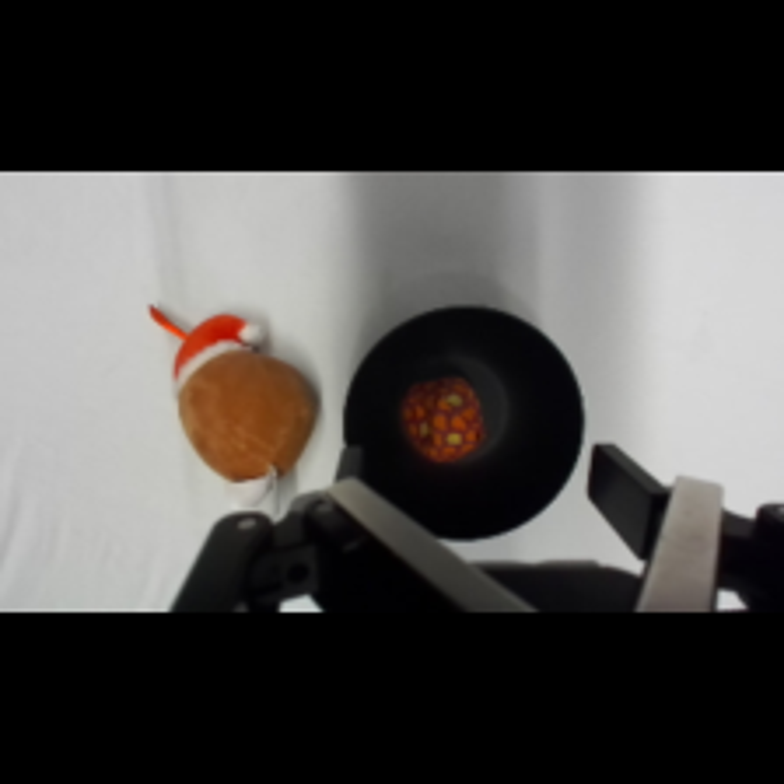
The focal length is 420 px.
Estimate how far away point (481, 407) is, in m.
0.36
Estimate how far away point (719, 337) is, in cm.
35.9
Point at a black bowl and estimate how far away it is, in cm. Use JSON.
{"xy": [533, 400], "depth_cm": 34.7}
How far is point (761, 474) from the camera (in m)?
0.38
